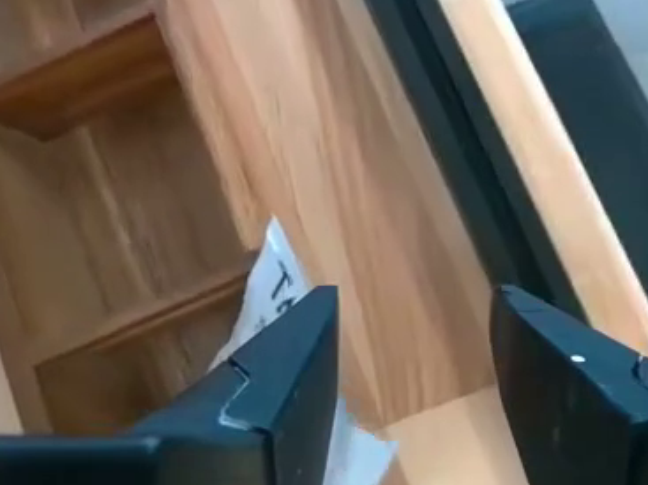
Between the surface at (309, 443) and the surface at (387, 402), the distance is 109 mm.
In this image, the depth of the surface at (309, 443) is roughly 79 mm.
Along the camera's viewing axis, the surface at (293, 242) is 194 mm out.
The distance of the surface at (378, 320) from the surface at (380, 346) is about 8 mm.
In camera coordinates, the surface at (378, 320) has a depth of 186 mm.
The distance from the camera to the surface at (387, 402) is 183 mm.
